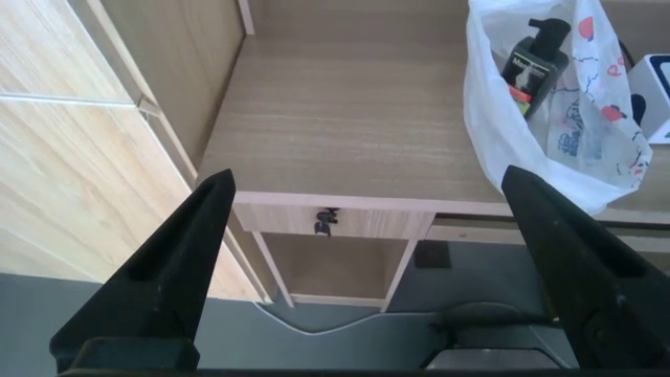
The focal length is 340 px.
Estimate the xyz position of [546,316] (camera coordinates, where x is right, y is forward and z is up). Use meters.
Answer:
(0.650, 1.049, -0.362)

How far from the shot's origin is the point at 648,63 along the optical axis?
0.467m

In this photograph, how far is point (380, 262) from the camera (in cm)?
101.1

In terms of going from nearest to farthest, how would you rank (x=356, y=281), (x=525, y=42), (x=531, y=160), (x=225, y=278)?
(x=531, y=160) → (x=525, y=42) → (x=225, y=278) → (x=356, y=281)

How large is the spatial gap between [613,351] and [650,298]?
0.046ft

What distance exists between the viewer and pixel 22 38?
0.308m

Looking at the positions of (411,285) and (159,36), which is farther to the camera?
(411,285)

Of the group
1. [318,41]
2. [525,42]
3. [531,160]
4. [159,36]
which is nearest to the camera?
[531,160]

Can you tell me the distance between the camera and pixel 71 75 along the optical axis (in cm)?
33.9

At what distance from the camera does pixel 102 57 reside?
12.43 inches

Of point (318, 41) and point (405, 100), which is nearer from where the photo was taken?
point (405, 100)

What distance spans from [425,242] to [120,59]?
101.8 centimetres

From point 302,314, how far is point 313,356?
12.1cm

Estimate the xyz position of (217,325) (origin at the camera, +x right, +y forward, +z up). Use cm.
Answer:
(-34.1, 103.5, -38.1)

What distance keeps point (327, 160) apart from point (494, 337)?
34.31 inches

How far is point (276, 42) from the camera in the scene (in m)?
0.598

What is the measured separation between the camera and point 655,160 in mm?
465

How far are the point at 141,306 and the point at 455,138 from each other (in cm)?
47.1

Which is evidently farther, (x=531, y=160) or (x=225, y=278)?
(x=225, y=278)

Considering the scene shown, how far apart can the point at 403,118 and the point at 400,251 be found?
29.9 centimetres

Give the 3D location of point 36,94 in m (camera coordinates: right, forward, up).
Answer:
(-0.312, 0.366, 0.108)

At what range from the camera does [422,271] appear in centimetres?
112.0

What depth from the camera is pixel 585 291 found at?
85mm
